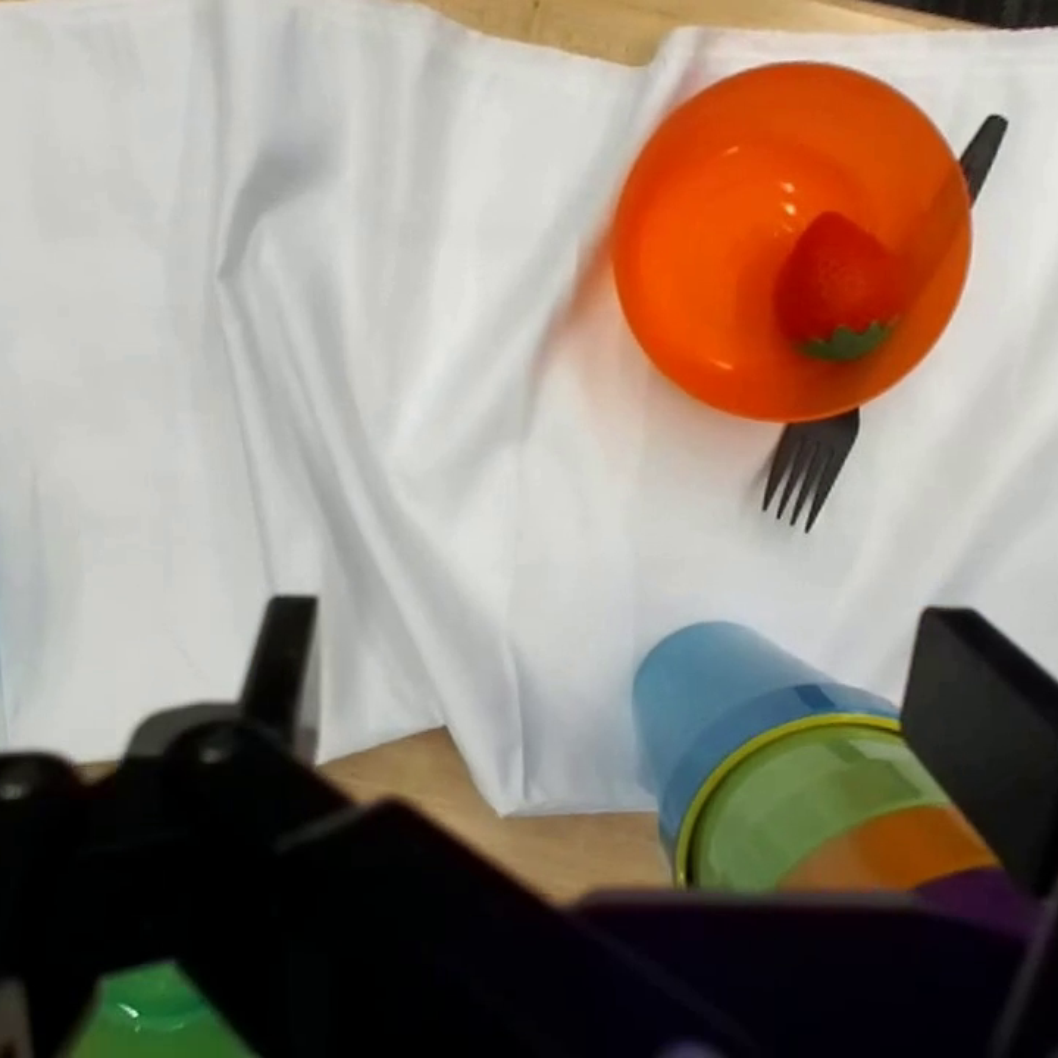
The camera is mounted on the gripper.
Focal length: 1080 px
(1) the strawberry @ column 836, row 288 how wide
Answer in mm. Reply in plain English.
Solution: A gripper closing on the strawberry @ column 836, row 288 needs an opening of about 44mm.
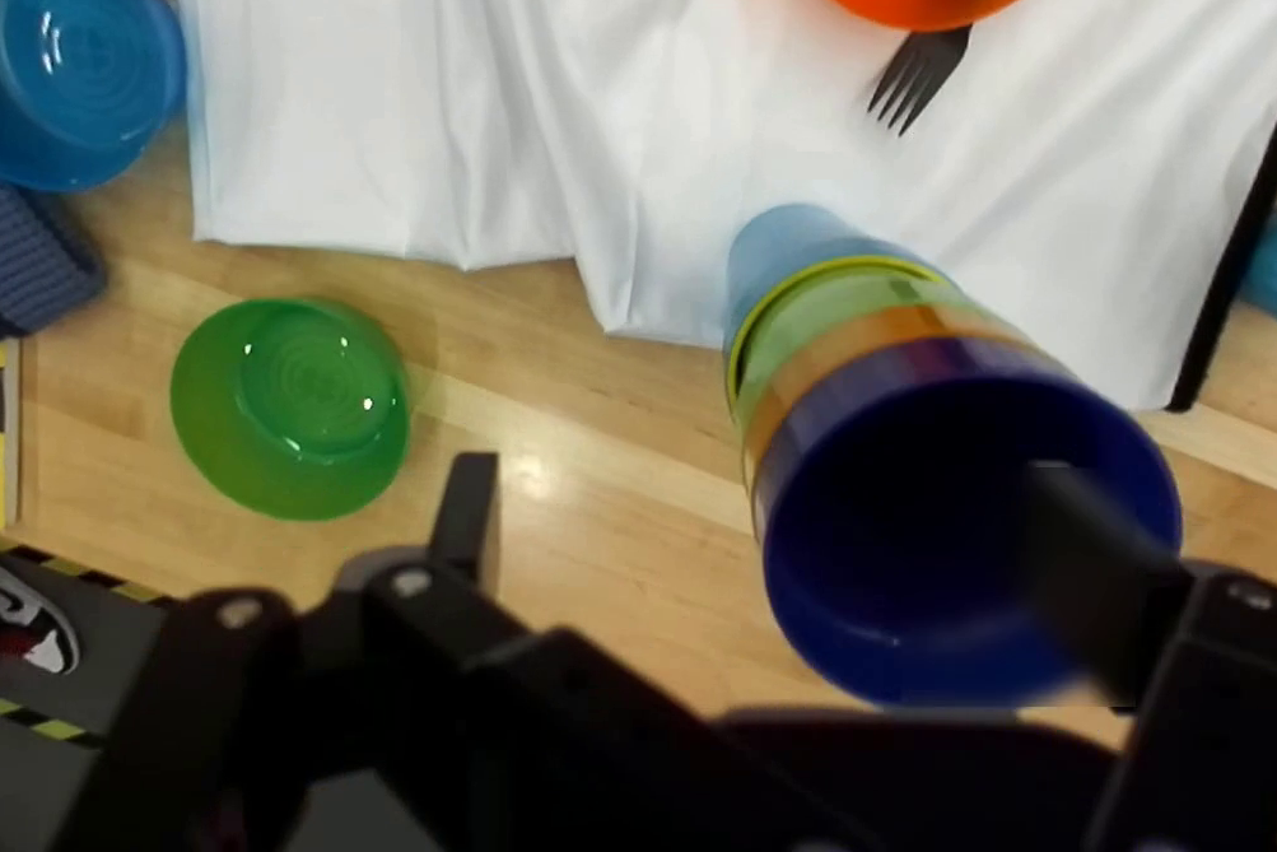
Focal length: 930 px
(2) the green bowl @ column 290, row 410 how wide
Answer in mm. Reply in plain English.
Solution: A gripper closing on the green bowl @ column 290, row 410 needs an opening of about 116mm.
